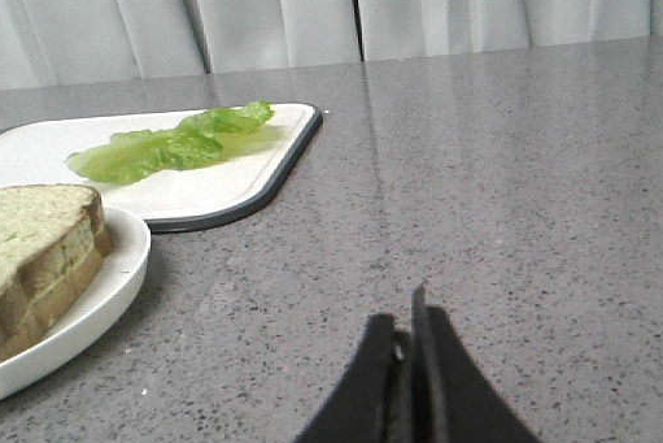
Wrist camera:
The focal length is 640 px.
> Do you know how far the fingertips are from the plate at (x=125, y=283) in m?
Approx. 0.225 meters
> What's the forward offset of the bread from the fingertips along the tool axis in m?
Approx. 0.180 meters
> Test item: indicate whether the bread is located left or right of the gripper.
Left
